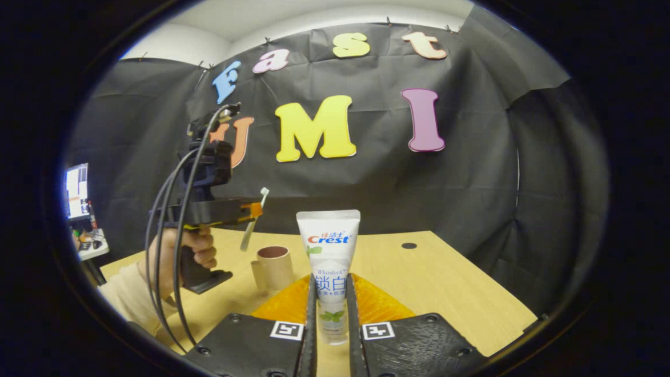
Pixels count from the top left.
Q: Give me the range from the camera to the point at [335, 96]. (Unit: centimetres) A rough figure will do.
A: 73 centimetres.
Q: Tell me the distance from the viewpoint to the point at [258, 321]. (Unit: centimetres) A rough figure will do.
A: 6 centimetres.
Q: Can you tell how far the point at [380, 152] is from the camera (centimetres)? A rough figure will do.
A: 70 centimetres.
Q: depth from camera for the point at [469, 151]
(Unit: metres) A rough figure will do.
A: 0.61 metres.
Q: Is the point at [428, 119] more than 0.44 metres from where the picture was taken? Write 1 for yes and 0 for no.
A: 1
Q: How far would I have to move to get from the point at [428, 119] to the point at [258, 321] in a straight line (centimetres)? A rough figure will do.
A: 82 centimetres.
